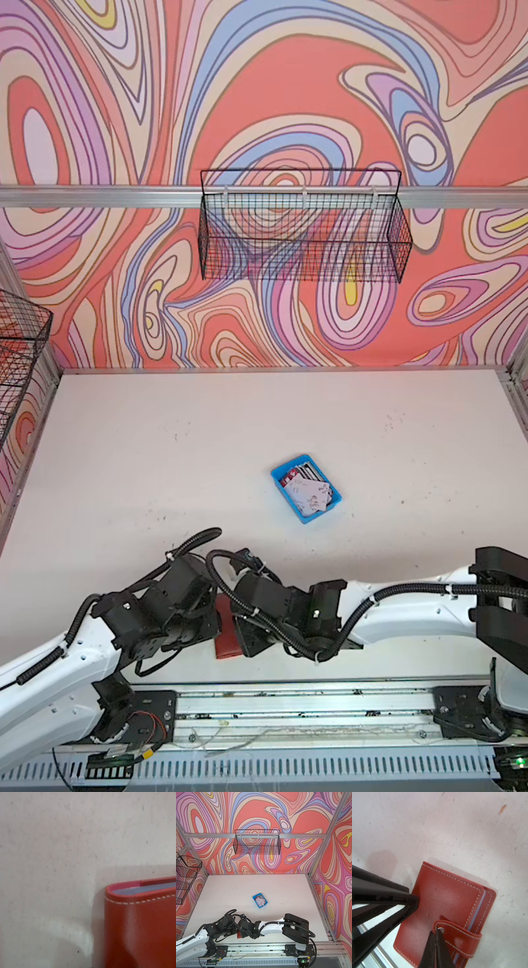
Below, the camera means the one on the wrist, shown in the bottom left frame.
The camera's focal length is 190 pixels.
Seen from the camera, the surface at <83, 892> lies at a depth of 9.3 centimeters.
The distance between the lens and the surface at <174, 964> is 10.3 centimeters.
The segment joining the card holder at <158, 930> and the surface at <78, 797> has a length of 7.1 centimeters.
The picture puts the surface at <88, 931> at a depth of 9.8 centimeters.
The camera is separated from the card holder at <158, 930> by 9.3 centimeters.
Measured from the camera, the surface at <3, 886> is 8.3 centimeters away.
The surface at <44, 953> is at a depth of 9.4 centimeters.
